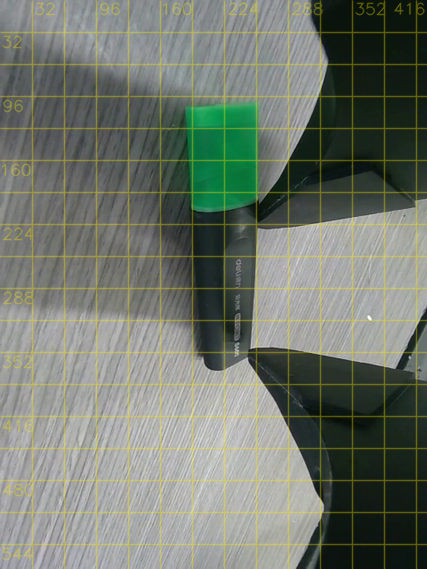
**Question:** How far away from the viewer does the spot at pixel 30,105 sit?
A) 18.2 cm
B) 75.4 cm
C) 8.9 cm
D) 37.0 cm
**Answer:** C)

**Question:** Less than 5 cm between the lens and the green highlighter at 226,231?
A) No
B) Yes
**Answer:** A)

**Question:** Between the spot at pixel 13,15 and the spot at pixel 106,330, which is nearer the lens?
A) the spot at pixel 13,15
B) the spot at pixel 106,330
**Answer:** A)

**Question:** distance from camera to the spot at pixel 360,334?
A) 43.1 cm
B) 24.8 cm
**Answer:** B)

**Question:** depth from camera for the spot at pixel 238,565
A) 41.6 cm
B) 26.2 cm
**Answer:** B)

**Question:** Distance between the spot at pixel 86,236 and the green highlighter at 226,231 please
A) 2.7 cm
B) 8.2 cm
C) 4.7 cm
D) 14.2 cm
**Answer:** C)

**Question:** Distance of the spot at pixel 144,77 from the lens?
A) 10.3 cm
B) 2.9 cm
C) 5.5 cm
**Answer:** A)

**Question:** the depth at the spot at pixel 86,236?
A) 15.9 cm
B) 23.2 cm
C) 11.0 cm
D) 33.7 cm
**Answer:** C)

